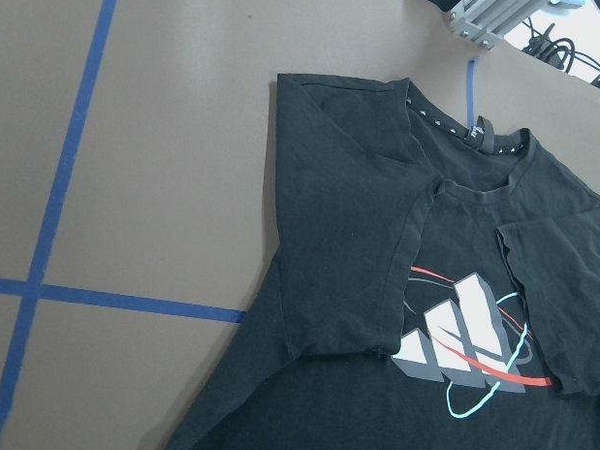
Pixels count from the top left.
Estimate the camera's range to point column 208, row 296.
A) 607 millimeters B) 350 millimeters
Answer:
B
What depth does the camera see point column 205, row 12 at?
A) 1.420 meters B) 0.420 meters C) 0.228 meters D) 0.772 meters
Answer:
B
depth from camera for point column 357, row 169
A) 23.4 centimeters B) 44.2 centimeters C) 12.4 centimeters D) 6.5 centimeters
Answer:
B
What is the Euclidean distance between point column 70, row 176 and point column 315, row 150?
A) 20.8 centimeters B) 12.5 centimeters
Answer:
A
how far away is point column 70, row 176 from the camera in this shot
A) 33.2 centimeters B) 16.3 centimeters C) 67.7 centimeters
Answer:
A
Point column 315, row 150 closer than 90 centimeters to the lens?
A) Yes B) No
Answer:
A
